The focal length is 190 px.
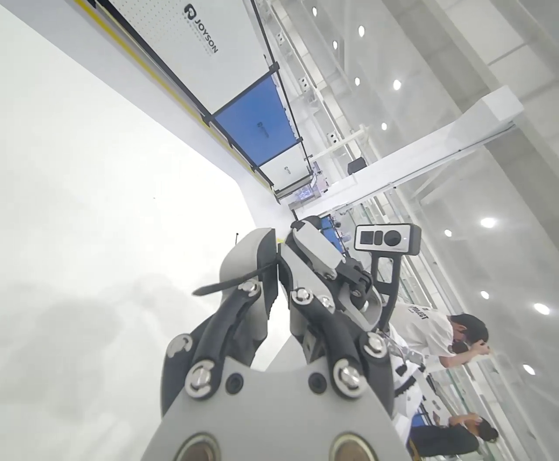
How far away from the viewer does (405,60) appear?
312.3cm

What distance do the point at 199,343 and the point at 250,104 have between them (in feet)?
7.45

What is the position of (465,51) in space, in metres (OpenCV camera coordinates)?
(2.451, -2.322, 2.471)

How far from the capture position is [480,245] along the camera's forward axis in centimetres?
327.1

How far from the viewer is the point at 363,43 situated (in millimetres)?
3677

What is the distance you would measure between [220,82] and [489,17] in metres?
3.33

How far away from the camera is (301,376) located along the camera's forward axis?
2.39 inches

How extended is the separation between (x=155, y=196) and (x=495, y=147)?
400.2 cm

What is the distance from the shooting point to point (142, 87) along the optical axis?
135.3cm

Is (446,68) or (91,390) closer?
(91,390)

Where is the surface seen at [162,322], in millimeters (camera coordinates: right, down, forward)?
(-145, 117, 256)

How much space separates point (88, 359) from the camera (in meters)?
0.18

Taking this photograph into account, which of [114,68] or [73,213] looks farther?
[114,68]

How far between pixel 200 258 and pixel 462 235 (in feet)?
15.58

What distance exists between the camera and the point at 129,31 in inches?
49.62

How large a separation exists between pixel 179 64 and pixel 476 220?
176.73 inches

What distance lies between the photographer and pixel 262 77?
1710mm

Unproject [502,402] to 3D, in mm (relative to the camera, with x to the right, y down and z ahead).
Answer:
(4274, 3137, 3602)

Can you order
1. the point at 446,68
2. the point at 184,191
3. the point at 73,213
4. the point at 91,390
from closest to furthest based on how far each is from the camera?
the point at 91,390 < the point at 73,213 < the point at 184,191 < the point at 446,68

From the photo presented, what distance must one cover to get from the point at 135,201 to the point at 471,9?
4.30 m

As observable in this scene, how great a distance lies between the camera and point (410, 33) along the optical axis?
116.85 inches

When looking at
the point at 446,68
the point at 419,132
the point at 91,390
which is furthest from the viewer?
the point at 419,132

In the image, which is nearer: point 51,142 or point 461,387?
point 51,142
